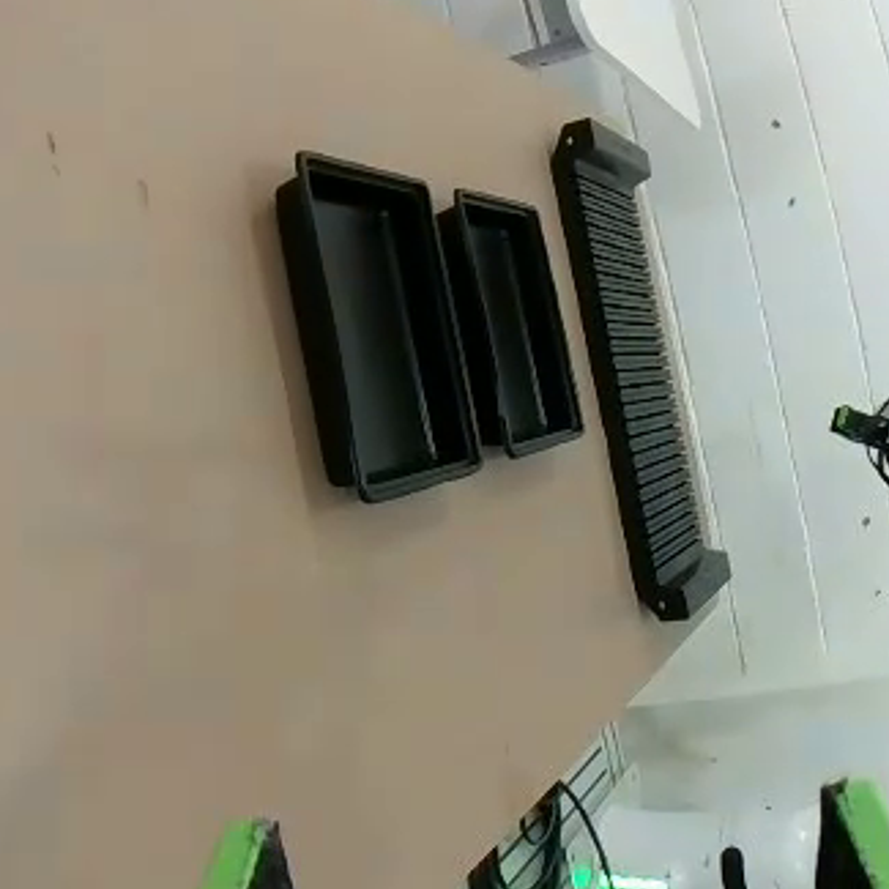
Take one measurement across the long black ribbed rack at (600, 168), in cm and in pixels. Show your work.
Physical size ≈ 47.3 cm
Opposite edges: (591, 121), (690, 617)
Apparent size = √((690 − 591)² + (617 − 121)²) = 506 px
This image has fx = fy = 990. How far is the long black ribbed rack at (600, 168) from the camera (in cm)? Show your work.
Depth = focal length × physical size / apparent size = 990 × 47.3 / 506 = 92.5 cm
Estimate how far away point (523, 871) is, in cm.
91.8
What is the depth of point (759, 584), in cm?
213.6
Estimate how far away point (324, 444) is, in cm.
51.4
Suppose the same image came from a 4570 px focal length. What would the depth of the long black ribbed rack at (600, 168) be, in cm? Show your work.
Depth = focal length × physical size / apparent size = 4570 × 47.3 / 506 = 427.2 cm
